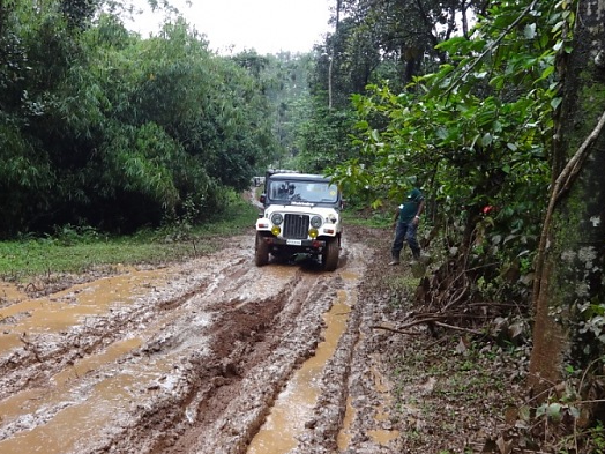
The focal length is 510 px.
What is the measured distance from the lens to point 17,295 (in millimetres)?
6929

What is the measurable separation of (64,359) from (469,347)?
4025mm

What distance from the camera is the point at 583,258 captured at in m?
3.05

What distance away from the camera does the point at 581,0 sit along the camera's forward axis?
2.94 meters

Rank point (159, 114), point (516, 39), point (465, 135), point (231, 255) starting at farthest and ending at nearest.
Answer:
point (159, 114), point (231, 255), point (465, 135), point (516, 39)

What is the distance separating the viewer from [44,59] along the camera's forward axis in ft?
40.9

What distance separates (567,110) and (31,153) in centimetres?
1268

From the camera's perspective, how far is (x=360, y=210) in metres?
23.6

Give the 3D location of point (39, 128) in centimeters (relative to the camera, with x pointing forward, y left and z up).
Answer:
(1283, 688, 257)

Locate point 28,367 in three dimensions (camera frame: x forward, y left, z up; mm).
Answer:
(4567, 2561, -1316)

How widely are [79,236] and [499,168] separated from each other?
442 inches

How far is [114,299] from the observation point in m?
7.14

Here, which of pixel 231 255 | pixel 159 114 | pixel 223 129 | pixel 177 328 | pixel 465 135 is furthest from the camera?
pixel 223 129

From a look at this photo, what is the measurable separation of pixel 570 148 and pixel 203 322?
4626 millimetres

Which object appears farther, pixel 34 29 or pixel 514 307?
pixel 34 29

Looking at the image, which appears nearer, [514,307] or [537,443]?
[537,443]

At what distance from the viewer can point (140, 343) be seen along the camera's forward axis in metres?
5.53

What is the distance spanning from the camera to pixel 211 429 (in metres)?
3.93

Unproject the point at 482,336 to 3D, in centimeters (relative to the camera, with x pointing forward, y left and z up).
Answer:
(553, -183, -113)

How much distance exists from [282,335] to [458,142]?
2.98m

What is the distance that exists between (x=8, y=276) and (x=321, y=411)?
605 centimetres

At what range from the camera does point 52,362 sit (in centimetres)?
477

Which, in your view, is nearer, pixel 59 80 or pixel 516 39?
pixel 516 39
